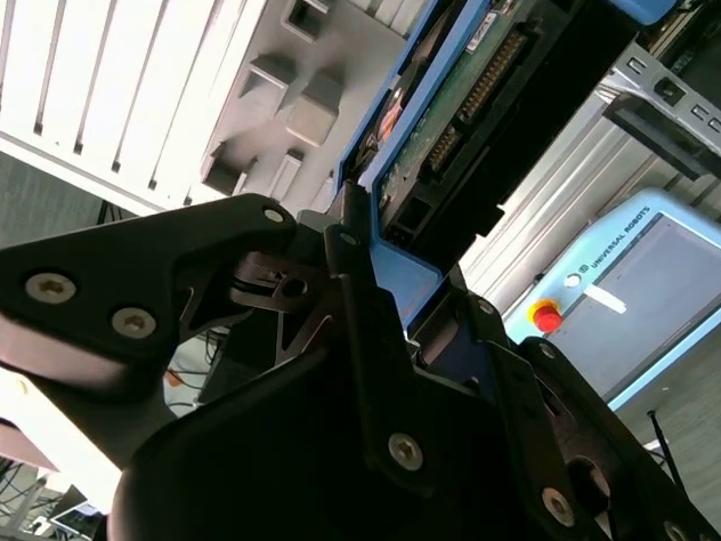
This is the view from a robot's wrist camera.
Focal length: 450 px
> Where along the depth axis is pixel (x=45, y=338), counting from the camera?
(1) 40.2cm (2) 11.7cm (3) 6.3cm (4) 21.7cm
(3) 6.3cm
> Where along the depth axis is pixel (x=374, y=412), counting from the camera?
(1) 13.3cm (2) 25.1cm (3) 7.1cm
(3) 7.1cm
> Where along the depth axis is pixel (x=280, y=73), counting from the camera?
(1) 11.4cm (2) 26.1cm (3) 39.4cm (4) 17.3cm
(3) 39.4cm
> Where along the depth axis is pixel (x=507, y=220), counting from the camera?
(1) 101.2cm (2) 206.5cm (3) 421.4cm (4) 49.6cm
(4) 49.6cm
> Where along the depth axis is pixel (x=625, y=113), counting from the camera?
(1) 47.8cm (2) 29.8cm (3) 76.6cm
(2) 29.8cm
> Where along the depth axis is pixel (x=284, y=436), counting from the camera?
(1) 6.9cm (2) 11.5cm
(1) 6.9cm
